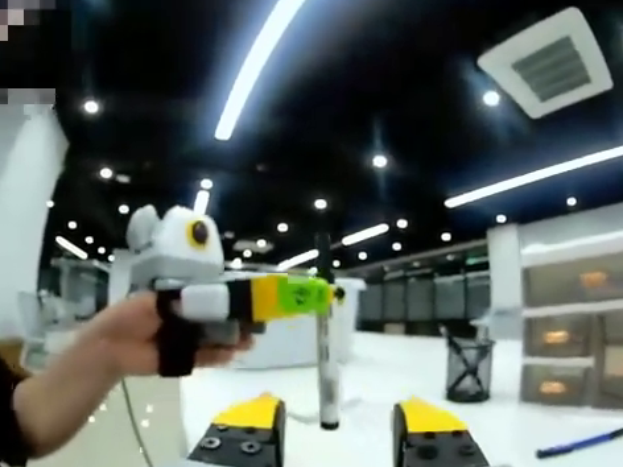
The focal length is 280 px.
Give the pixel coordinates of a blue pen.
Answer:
(589,441)

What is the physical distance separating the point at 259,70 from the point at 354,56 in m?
0.767

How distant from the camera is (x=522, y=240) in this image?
4298 millimetres

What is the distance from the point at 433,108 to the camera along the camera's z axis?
2413 mm

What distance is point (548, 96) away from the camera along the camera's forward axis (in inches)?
56.16

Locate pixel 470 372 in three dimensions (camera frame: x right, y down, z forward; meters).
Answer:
(0.237, 0.205, 0.332)

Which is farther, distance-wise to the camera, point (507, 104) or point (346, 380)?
point (507, 104)

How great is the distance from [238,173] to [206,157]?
558 millimetres

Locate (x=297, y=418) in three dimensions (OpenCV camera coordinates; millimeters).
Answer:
(-25, 247, 317)

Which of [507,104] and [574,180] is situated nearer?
[507,104]

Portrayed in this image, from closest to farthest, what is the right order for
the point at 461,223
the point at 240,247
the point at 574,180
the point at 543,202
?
the point at 574,180, the point at 543,202, the point at 461,223, the point at 240,247

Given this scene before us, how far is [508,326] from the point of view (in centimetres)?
184.2

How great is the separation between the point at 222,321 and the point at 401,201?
15.225 ft

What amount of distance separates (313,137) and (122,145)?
8.066 ft

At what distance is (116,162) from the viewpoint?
319.9cm

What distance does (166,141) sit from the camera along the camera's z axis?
2984mm

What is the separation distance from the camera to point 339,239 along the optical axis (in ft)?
18.443

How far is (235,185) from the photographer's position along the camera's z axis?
4.142 m
